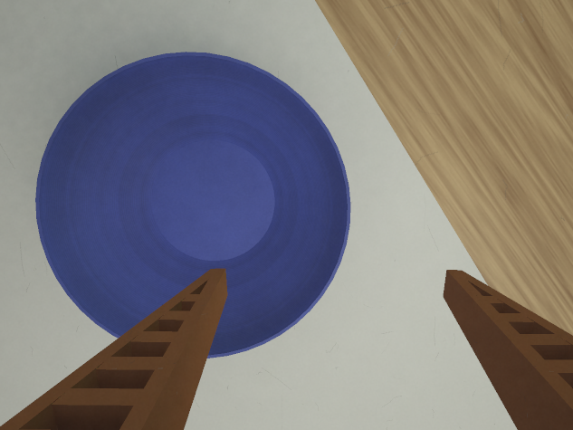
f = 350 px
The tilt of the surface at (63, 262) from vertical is 28 degrees.
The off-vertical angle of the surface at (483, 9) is 90 degrees.
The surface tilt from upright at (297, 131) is 41 degrees.
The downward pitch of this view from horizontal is 80 degrees.
